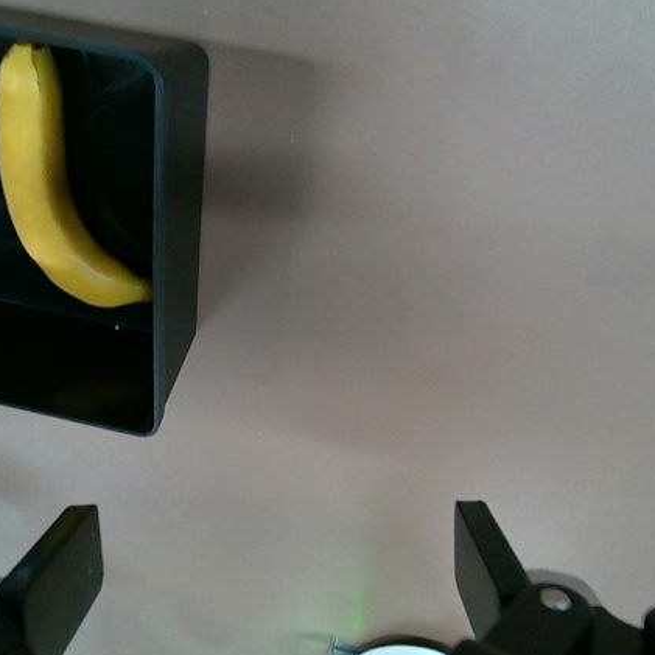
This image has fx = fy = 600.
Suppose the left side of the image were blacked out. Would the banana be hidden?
Yes.
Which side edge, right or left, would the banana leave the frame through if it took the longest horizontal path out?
Right.
